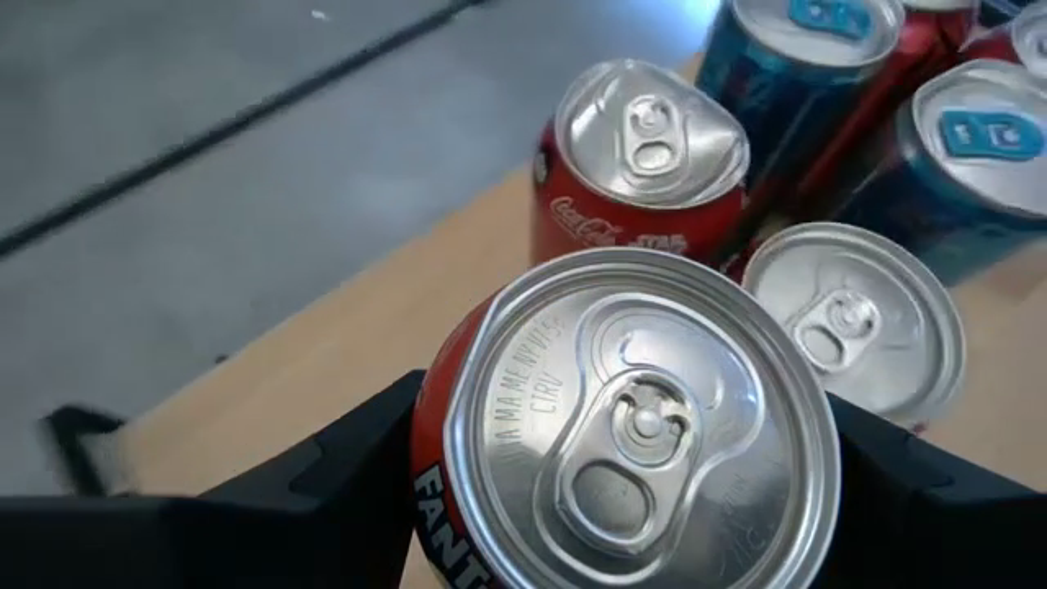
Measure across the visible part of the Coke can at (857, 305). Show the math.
Physical size ~ 5.4 cm
Endpoints: (794, 226), (943, 411)
Size in pixels = sqrt((943 - 794)**2 + (411 - 226)**2) = 238 px
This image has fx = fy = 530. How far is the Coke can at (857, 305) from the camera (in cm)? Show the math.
Depth = focal length * physical size / size in pixels = 530 * 5.4 / 238 = 12.0 cm
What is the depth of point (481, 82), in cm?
167.6
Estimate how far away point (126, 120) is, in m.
1.580
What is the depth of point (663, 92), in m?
0.148
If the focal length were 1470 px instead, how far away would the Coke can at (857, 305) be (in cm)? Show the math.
Depth = focal length * physical size / size in pixels = 1470 * 5.4 / 238 = 33.4 cm
